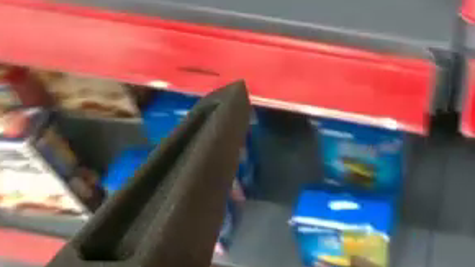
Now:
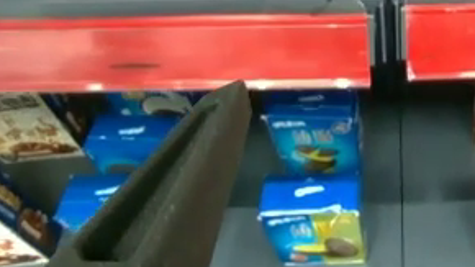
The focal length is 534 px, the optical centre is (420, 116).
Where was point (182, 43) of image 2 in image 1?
[249, 58]
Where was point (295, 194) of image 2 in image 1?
[330, 206]
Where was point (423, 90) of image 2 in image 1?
hidden
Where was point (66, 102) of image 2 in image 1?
hidden
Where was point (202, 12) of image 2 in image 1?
[273, 32]
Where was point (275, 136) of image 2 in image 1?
[322, 142]
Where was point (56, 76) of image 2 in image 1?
[127, 67]
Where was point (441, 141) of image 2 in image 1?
out of view
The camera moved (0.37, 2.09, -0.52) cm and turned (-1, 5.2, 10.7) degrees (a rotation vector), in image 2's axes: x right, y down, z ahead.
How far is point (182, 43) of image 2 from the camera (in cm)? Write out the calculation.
In image 1: (249, 58)
Lens distortion: small
Without the rotation = (249, 58) rotated by (1, -5.2, -10.7) degrees = (185, 85)
Parallax in y = 85 − 43 = 42 px
Pixels from centre = 85 − 116 = -31 px
Depth = (focal length × move down − pixels from centre × move ahead) / parallax = (534 × 2.09 − (-31) × (-0.52)) / 42 = (1116.06 − 16.12) / 42 = 1099.94 / 42 = 26.2 cm
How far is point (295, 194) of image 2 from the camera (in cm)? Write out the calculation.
In image 1: (330, 206)
Lens distortion: small
Without the rotation = (330, 206) rotated by (1, -5.2, -10.7) degrees = (298, 218)
Parallax in y = 218 − 194 = 24 px
Pixels from centre = 218 − 116 = 102 px
Depth = (focal length × move down − pixels from centre × move ahead) / parallax = (534 × 2.09 − 102 × (-0.52)) / 24 = (1116.06 − (-53.04)) / 24 = 1169.1 / 24 = 48.7 cm
